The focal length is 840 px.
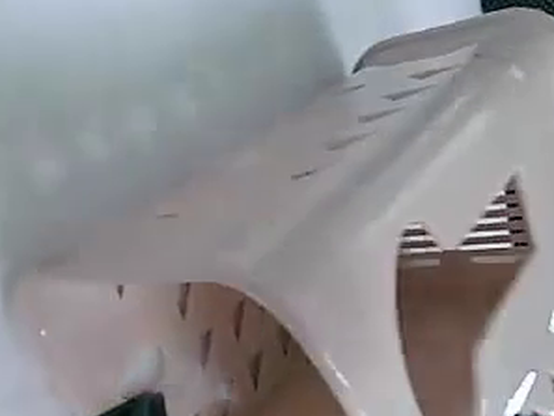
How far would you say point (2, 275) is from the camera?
0.20 m

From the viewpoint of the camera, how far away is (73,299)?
8.17 inches

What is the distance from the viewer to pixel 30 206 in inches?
8.17

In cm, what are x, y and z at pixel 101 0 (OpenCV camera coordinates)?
(-4.9, -5.7, 23.6)

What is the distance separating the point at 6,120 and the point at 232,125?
0.309 feet

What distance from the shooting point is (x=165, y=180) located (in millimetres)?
252

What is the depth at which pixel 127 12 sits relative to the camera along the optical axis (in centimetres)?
24.5

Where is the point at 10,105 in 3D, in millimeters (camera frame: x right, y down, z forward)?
(-66, -26, 206)

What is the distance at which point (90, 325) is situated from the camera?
21.1cm

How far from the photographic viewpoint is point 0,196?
200mm

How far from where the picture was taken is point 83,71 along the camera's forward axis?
0.23 metres

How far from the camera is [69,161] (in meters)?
0.22

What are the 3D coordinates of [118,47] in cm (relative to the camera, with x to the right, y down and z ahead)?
(-4.5, -4.6, 24.1)
